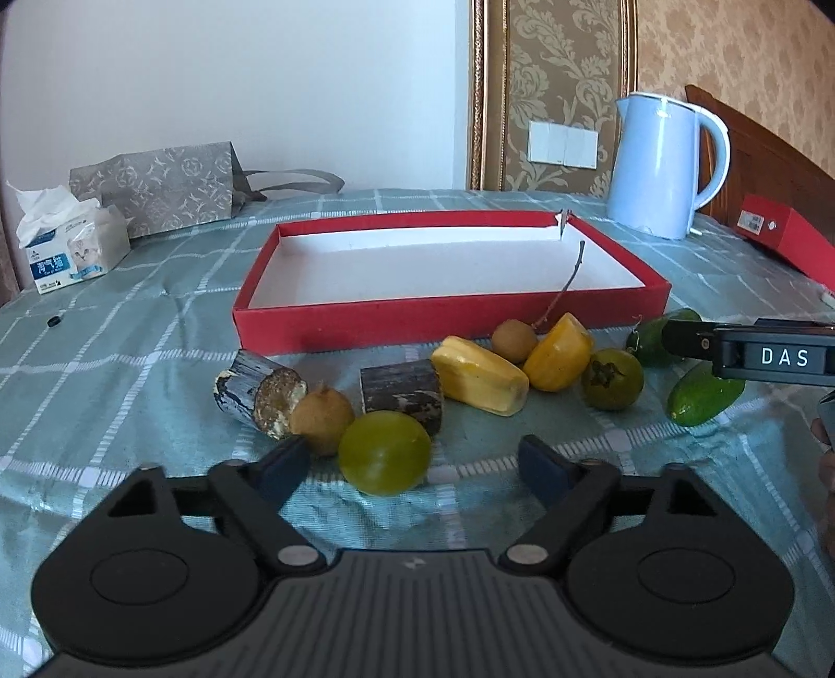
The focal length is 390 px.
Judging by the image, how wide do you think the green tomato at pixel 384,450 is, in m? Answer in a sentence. To fit around the green tomato at pixel 384,450, the fingers should spread 0.034 metres.
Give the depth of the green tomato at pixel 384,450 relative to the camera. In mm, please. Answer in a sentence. From the lens, the green tomato at pixel 384,450 is about 131 millimetres away.
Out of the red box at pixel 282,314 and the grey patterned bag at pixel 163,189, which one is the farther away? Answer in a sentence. When the red box at pixel 282,314 and the grey patterned bag at pixel 163,189 are compared by camera distance, the farther is the grey patterned bag.
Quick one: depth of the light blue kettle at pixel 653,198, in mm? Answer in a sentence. The light blue kettle at pixel 653,198 appears at a camera distance of 492 millimetres.
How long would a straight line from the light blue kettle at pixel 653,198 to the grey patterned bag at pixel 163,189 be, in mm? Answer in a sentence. The vector from the light blue kettle at pixel 653,198 to the grey patterned bag at pixel 163,189 has a length of 735 millimetres.
